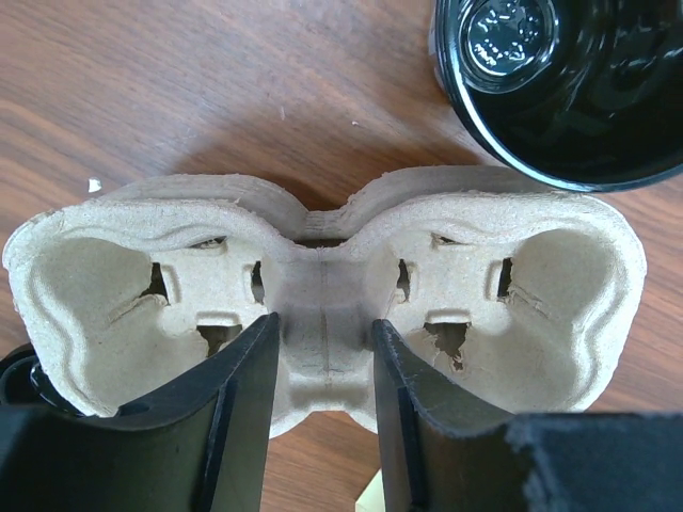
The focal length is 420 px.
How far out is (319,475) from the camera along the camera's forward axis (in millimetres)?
310

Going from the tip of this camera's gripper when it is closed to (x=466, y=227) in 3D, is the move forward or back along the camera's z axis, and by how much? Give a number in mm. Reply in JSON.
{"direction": "back", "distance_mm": 24}

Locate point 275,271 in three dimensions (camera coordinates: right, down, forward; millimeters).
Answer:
(-25, 4, 144)

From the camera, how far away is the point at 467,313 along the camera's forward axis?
0.608 feet

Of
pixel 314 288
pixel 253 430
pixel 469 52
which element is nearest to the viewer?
pixel 253 430

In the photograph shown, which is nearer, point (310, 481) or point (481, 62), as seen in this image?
point (481, 62)

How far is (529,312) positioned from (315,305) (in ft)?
0.299

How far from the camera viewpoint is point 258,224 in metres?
0.130

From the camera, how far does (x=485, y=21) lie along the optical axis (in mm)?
182

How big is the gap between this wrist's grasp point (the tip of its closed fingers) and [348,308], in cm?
1.4

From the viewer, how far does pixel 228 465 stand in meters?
0.081

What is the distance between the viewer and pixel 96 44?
0.192m

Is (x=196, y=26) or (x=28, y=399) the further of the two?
(x=28, y=399)

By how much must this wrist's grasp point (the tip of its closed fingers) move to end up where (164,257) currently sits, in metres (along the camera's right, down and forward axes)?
(-0.069, -0.025, 0.026)

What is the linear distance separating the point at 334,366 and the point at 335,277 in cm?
3.6

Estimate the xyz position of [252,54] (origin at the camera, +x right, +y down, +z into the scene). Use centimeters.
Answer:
(-4.5, -9.6, 19.4)

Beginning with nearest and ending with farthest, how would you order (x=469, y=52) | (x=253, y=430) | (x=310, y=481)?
(x=253, y=430) < (x=469, y=52) < (x=310, y=481)

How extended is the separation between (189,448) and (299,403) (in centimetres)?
10.1

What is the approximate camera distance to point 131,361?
167 millimetres

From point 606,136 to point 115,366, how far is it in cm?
19.4

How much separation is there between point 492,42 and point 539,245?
0.314 ft

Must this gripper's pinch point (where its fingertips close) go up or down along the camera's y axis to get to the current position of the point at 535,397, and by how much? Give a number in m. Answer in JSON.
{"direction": "down", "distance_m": 0.031}

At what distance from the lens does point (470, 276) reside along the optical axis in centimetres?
17.9

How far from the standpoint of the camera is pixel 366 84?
199 mm

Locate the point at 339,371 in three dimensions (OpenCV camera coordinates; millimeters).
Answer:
(-3, 41, 153)

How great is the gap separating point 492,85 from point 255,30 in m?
0.112

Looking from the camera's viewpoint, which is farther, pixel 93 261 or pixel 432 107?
pixel 432 107
